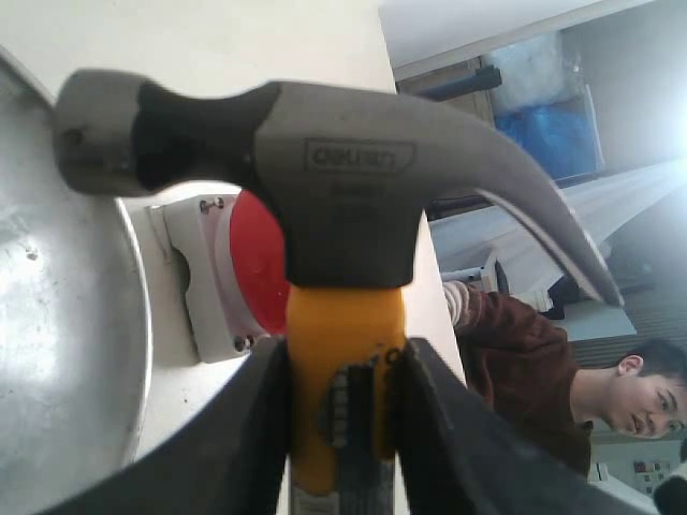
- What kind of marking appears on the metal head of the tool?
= Lettering inside a rectangular outline
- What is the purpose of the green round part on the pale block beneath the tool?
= The round part on the pale block is red rather than green, and its purpose is not evident from the photo.
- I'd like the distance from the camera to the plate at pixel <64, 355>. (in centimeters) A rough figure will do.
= 19
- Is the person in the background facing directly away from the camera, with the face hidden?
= No
